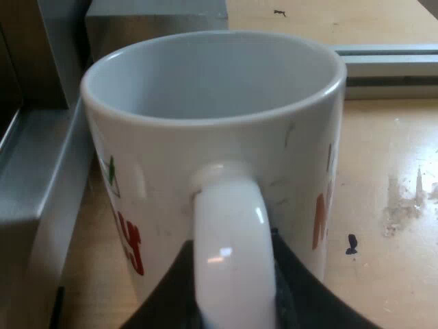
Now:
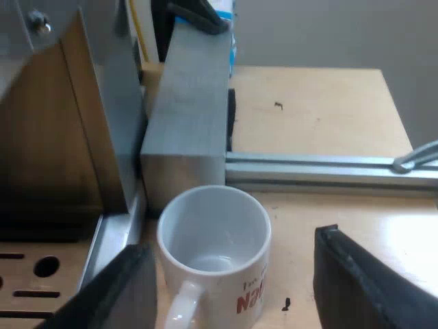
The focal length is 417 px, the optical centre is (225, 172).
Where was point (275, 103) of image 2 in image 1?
[274, 11]
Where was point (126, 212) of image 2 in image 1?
[64, 107]
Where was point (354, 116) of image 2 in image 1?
[382, 18]
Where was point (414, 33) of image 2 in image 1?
out of view
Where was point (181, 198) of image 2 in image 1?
[161, 44]
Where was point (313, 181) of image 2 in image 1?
[353, 79]
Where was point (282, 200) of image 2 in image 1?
hidden
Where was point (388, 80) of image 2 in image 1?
hidden
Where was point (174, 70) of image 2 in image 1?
out of view
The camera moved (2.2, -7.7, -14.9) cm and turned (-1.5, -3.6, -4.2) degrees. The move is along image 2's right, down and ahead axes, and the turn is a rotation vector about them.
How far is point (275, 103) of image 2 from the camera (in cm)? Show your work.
Match in image 1: (274, 11)
Lens distortion: small
Without the rotation = (274, 11) rotated by (1.5, 3.6, 4.2) degrees = (314, 2)
Disparity in y = 2 − 103 = -101 px
Pixels from centre = 2 − 172 = -170 px
Depth = (focal length × move down − pixels from centre × move ahead) / disparity = (417 × (-7.7) − (-170) × (-14.9)) / (-101) = (-3210.9 − 2533) / (-101) = -5743.9 / (-101) = 56.9 cm
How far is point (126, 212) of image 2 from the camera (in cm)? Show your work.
Match in image 1: (64, 107)
Lens distortion: small
Without the rotation = (64, 107) rotated by (1.5, 3.6, 4.2) degrees = (98, 87)
Disparity in y = 87 − 212 = -125 px
Pixels from centre = 87 − 172 = -85 px
Depth = (focal length × move down − pixels from centre × move ahead) / disparity = (417 × (-7.7) − (-85) × (-14.9)) / (-125) = (-3210.9 − 1266.5) / (-125) = -4477.4 / (-125) = 35.8 cm
